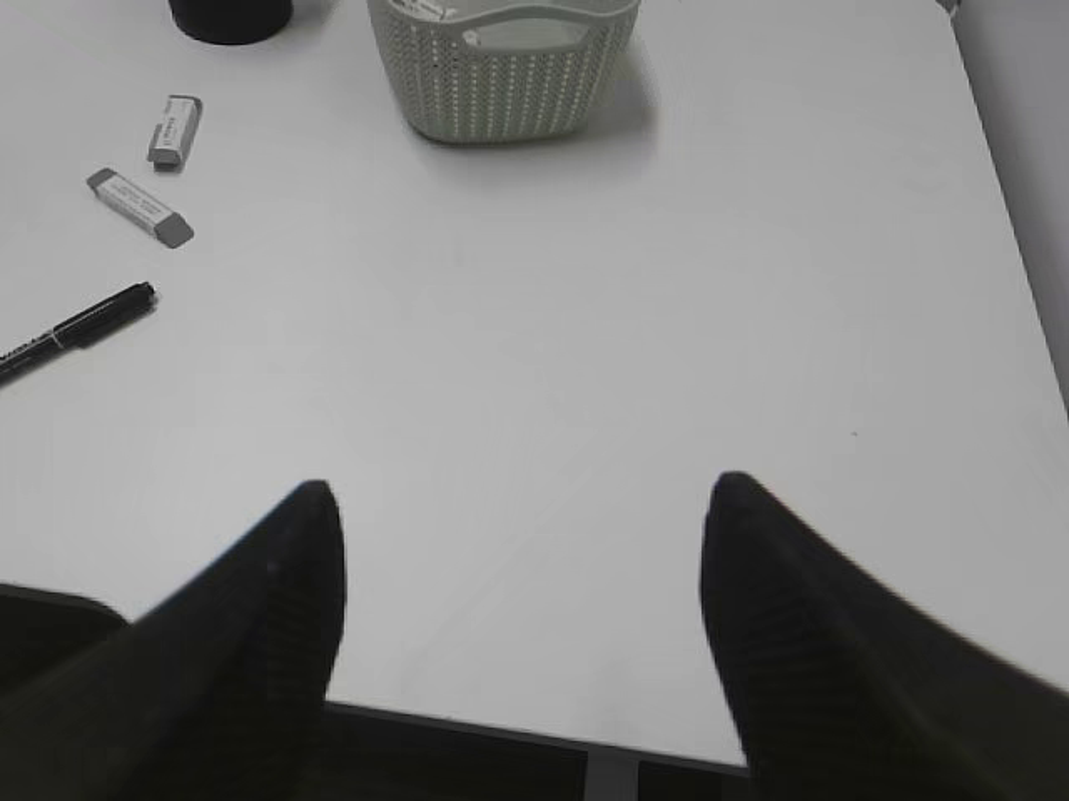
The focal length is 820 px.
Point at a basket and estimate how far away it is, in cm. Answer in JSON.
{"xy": [485, 70], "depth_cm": 44.2}
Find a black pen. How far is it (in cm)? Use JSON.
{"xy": [136, 301], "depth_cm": 40.1}
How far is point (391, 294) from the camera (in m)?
0.425
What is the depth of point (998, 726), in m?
0.064
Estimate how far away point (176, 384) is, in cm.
38.4
